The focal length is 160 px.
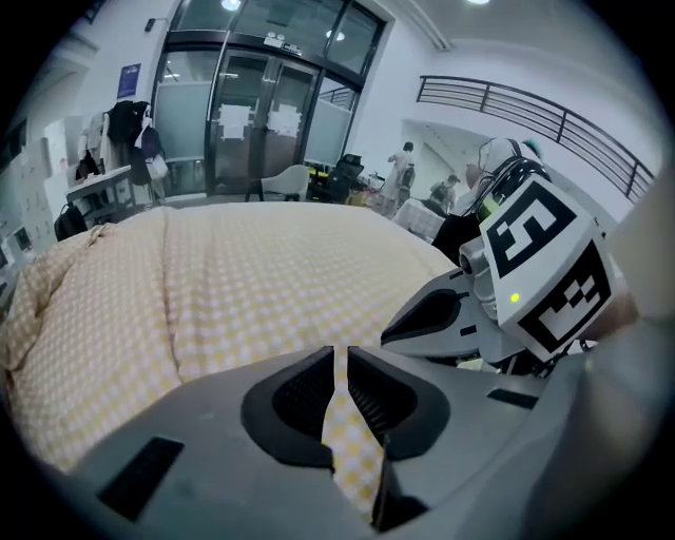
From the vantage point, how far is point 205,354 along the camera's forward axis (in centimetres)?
12.3

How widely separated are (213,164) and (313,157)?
6.067 feet

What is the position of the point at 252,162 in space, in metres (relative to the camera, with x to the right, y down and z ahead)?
(-1.549, -1.856, 2.261)

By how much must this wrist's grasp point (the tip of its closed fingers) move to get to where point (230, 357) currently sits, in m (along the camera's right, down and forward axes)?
(-0.123, 0.038, 0.023)

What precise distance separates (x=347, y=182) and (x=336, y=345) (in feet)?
8.291

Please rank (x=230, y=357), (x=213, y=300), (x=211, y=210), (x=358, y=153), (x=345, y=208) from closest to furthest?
(x=230, y=357), (x=213, y=300), (x=211, y=210), (x=345, y=208), (x=358, y=153)

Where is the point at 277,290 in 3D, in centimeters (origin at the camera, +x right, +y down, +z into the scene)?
(-9.3, 3.1, 22.4)

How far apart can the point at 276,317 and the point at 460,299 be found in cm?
20.2

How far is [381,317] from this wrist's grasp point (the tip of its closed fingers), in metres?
0.142

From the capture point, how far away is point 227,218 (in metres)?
0.339

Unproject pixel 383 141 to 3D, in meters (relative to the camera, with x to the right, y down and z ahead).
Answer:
(0.932, -2.853, 2.943)

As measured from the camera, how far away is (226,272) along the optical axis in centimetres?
21.6

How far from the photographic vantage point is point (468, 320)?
0.102 meters

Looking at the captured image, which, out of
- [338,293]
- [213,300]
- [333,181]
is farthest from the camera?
[333,181]

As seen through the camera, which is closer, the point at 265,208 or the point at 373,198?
the point at 265,208

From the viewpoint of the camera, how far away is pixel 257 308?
18.9 cm

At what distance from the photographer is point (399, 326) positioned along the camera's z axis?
0.160m

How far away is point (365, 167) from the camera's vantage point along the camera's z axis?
125.09 inches

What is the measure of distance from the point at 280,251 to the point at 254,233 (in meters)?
0.087

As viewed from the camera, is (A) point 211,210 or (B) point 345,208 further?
(B) point 345,208

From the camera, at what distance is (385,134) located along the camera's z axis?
283.6 cm

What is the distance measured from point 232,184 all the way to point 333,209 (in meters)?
2.849

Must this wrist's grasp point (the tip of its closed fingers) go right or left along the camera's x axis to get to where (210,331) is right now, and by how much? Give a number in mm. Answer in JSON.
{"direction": "left", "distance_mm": 157}

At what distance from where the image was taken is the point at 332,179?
2213 millimetres

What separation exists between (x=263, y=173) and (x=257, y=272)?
10.276 ft

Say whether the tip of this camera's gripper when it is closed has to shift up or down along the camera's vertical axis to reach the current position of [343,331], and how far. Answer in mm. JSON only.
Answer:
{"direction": "down", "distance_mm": 29}

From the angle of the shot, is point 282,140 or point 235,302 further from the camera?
point 282,140
